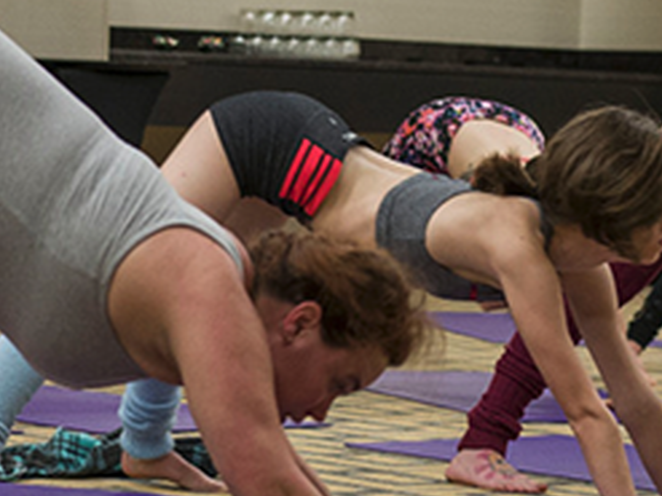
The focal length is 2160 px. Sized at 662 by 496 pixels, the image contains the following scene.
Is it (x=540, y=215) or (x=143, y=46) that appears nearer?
(x=540, y=215)

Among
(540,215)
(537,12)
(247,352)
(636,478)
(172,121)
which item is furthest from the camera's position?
(537,12)

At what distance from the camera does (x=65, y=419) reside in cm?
459

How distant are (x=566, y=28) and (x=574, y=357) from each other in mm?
7354

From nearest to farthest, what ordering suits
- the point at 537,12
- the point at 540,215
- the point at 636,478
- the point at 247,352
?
the point at 247,352
the point at 540,215
the point at 636,478
the point at 537,12

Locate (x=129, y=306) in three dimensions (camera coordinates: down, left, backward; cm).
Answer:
(6, 20, -212)

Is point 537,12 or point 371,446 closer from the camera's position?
point 371,446

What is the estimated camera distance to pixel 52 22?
7.96 m

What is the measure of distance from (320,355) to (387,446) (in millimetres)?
2327

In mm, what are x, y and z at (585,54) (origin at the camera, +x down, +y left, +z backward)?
(-854, -1127, -9517)

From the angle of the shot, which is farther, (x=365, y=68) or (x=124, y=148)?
(x=365, y=68)

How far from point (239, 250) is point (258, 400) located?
21 cm

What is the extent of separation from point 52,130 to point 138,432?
1.55 metres

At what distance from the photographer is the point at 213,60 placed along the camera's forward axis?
805cm

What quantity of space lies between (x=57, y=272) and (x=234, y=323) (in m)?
0.21

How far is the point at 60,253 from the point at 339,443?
2382mm

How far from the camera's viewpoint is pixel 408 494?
3756 millimetres

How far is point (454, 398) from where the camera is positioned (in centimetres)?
536

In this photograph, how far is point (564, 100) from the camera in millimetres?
9103

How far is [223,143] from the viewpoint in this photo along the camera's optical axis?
3653 mm

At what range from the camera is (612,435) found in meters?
2.99

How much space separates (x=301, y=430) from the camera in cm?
468

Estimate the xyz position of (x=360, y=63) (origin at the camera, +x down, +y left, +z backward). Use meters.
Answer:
(-0.72, -0.11, -8.37)
